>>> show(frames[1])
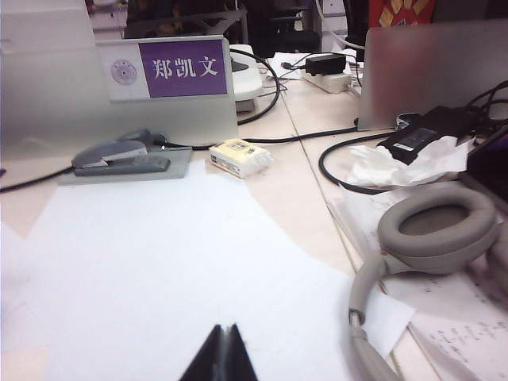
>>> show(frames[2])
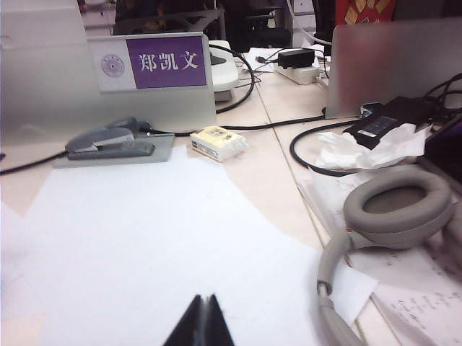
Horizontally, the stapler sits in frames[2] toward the left.
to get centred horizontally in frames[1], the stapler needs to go right.
